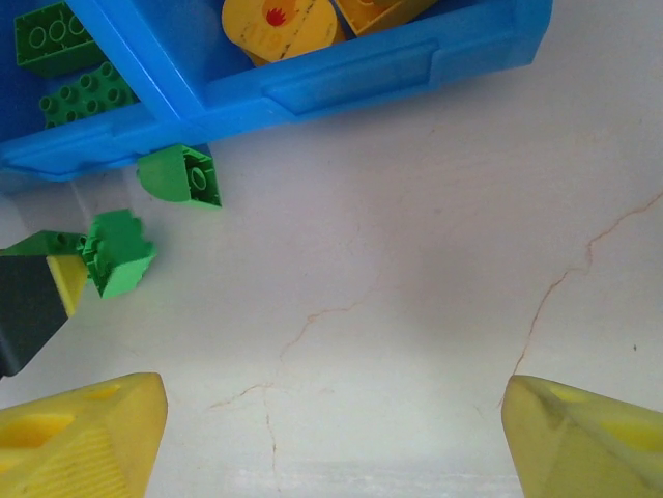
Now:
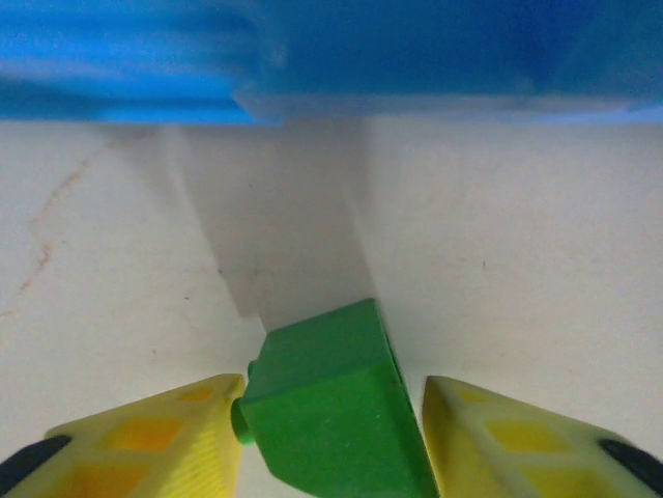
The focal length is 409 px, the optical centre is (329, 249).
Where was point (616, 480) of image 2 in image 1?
on the gripper
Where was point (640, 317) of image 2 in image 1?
[310, 181]
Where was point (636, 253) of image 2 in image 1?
[300, 154]
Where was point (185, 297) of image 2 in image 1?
[140, 209]
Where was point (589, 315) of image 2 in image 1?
[289, 185]
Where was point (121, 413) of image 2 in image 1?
on the gripper
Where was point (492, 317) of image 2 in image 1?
[249, 194]
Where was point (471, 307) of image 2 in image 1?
[240, 191]
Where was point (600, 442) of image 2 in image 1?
on the gripper
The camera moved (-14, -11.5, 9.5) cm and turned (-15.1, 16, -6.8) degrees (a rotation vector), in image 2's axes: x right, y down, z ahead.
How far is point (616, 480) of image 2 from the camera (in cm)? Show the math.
Same point in image 1: it moves with the camera, so can't triangulate
Estimated depth ≈ 5.5 cm
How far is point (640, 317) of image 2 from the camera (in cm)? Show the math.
Same point in image 1: (310, 181)
Lens distortion: small
Without the rotation = (310, 181) rotated by (15.1, -16, 6.8) degrees = (200, 45)
Shift in x = 200 - 640 = -440 px
Pixels from centre = 200 - 329 = -129 px
Depth = (focal length × move right - pixels from centre × move ahead) / shift = (409 × (-14) - (-129) × 9.5) / (-440) = (-5726 - (-1225.5)) / (-440) = -4500.5 / (-440) = 10.2 cm
